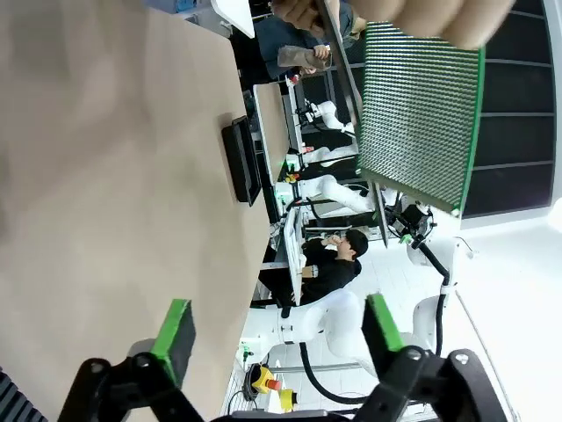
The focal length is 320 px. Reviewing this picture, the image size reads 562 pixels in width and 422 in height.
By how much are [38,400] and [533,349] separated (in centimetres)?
395.2

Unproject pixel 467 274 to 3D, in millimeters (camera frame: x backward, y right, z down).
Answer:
(-3749, 2525, 795)

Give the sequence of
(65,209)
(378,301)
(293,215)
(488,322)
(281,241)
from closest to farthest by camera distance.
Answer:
(378,301)
(65,209)
(281,241)
(293,215)
(488,322)

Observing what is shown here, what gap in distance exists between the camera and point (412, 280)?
3990 millimetres

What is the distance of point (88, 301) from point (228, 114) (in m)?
0.56

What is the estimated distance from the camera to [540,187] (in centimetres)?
417.7

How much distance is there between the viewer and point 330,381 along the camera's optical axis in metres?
2.83

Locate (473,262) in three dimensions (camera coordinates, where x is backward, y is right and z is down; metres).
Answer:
(-3.914, 2.734, 0.659)

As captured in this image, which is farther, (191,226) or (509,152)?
(509,152)

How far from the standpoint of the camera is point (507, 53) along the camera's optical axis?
3404 mm

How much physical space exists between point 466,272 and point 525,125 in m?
2.56

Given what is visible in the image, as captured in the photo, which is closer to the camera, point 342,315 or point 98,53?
point 98,53

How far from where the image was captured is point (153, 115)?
1.200 ft

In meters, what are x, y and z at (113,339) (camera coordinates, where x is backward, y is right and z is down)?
(-0.245, -0.150, 0.112)

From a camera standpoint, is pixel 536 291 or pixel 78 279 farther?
pixel 536 291

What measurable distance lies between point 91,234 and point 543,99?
5.75m

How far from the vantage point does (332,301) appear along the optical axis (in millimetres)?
920

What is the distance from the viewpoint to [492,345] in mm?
2719

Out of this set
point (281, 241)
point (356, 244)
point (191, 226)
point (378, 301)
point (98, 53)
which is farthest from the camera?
point (356, 244)

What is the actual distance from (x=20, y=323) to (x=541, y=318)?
4.33 metres

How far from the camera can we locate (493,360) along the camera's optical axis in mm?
2551

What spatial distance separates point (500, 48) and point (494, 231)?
2.88m

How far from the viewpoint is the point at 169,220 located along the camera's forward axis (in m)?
0.39
